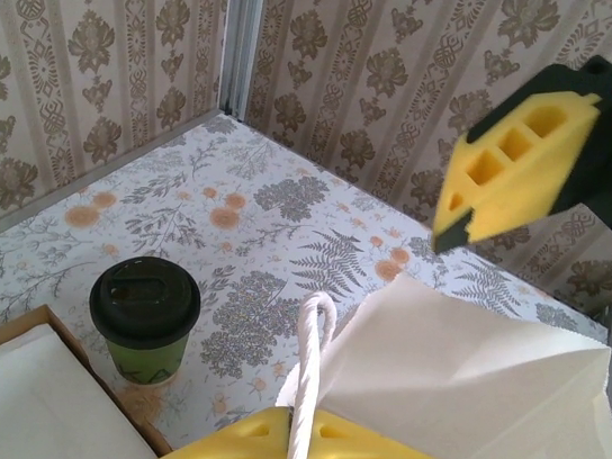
Do you know how wide the takeout coffee at (145, 318) is, in centimeters? Return JSON.
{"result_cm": 8.2}

